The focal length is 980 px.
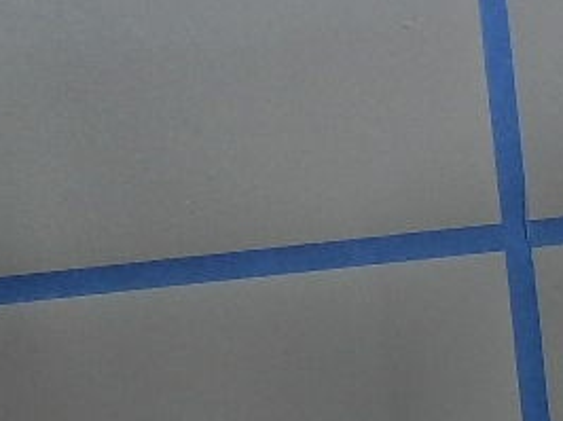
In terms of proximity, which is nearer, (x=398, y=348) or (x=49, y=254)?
(x=398, y=348)

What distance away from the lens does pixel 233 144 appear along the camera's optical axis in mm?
365

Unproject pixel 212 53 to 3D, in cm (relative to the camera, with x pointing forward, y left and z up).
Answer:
(36.9, 2.4, 5.5)

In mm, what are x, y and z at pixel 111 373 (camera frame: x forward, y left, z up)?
(363, 61, -59)

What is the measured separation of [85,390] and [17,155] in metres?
0.09

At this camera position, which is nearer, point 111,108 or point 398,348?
point 398,348

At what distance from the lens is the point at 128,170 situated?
0.37 metres

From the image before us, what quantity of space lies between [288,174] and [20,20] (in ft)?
0.36

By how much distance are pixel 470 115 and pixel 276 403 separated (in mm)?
125

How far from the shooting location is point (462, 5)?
14.05 inches

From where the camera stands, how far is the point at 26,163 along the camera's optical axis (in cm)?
37.6

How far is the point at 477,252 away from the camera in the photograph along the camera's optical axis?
34.7 centimetres

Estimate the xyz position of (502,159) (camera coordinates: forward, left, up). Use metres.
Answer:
(0.349, -0.079, 0.019)

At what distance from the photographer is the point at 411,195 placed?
353 millimetres

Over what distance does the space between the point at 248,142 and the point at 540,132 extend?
0.10 m

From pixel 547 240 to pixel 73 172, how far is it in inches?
6.75

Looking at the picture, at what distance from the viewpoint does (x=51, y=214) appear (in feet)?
1.22

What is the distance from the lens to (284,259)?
35.8 centimetres

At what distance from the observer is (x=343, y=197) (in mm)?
357
